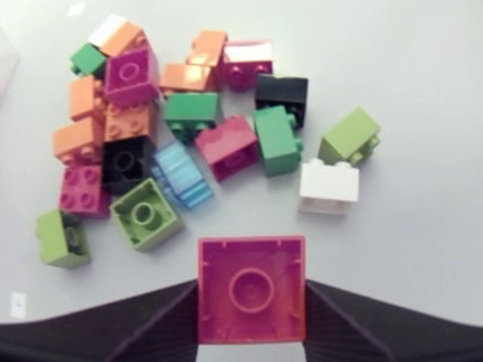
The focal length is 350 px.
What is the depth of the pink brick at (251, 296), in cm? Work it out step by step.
Actual size ≈ 3.0 cm
Edges: (251, 238), (251, 342)
Apparent size = 342 - 238 = 104 px
Distance = focal length · actual size / apparent size = 350 · 3.0 / 104 = 10.1 cm
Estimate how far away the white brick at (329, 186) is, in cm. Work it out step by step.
Actual size ≈ 3.1 cm
Edges: (302, 184), (357, 189)
Apparent size = √((357 - 302)² + (189 - 184)²) = 55 px
Distance = focal length · actual size / apparent size = 350 · 3.1 / 55 = 19.7 cm
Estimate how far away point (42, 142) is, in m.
0.247
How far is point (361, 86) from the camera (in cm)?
23.8
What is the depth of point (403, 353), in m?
0.044
